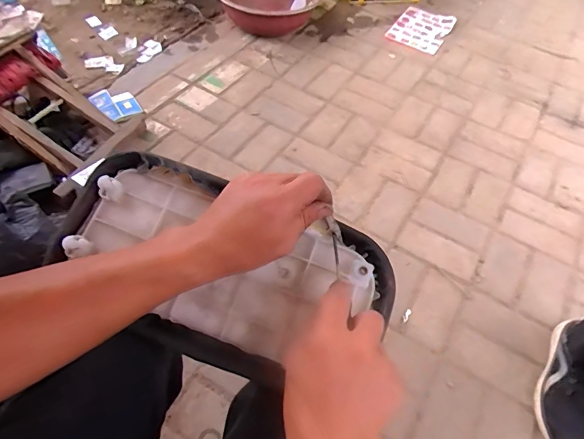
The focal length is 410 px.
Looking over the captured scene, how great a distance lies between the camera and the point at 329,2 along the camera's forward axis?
164.7 cm

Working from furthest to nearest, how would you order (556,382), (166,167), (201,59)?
1. (201,59)
2. (556,382)
3. (166,167)

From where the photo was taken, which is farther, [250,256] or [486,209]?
[486,209]

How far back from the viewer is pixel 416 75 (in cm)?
140.8

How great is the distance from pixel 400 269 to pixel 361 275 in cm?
60.9

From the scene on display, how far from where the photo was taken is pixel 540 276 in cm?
99.0

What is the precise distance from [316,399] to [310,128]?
1.043 meters

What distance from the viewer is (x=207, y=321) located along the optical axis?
0.364m

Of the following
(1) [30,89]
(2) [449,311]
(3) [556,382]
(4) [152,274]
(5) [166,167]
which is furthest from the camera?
(1) [30,89]

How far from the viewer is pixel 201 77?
4.367 feet

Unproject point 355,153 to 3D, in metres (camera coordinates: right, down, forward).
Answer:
(0.182, -0.188, 1.168)

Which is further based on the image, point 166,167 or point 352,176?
point 352,176

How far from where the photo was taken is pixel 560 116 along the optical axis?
1.325 m

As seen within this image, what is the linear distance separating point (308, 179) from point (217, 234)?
0.087 m

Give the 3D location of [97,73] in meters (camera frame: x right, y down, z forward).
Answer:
(-0.645, -0.484, 1.357)

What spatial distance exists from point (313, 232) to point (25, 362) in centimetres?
25.0

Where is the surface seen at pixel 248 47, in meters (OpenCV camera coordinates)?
(-0.154, -0.617, 1.467)

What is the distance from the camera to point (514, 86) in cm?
139.8

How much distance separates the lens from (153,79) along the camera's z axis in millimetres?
1316

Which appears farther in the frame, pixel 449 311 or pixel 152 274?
pixel 449 311

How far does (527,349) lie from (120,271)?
87.6 cm

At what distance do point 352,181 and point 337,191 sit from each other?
55 millimetres

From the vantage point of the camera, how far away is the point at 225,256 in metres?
0.332
